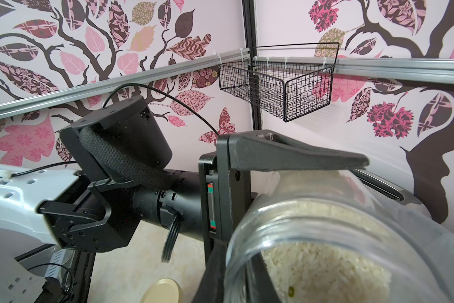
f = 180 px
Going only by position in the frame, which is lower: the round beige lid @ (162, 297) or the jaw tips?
The round beige lid @ (162, 297)
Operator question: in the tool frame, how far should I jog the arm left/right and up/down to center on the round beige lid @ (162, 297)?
Left 14.3 cm and down 30.3 cm
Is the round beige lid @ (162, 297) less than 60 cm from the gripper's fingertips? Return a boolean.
True
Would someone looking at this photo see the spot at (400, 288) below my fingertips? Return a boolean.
True
